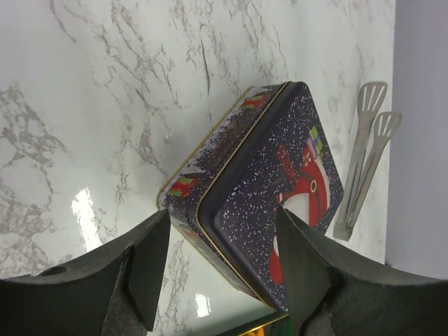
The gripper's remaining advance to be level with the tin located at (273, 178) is 7.4 cm.
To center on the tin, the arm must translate right.
